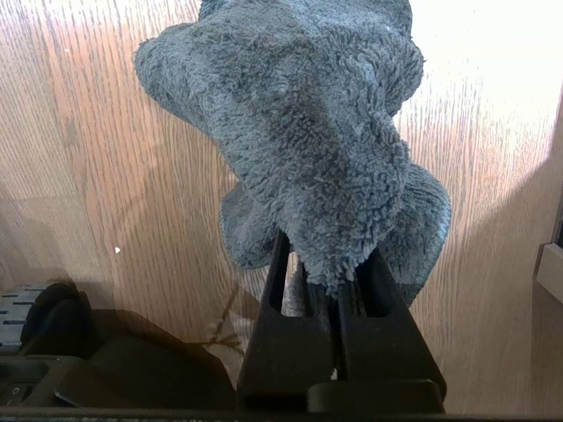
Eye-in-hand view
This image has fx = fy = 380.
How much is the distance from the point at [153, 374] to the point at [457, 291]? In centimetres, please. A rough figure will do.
43
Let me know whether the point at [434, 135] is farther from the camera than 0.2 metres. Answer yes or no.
Yes.
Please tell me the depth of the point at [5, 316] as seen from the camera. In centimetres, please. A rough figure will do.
42
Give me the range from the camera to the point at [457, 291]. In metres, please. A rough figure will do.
0.54
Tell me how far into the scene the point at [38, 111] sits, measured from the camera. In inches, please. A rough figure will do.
17
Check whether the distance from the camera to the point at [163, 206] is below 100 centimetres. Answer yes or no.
Yes.
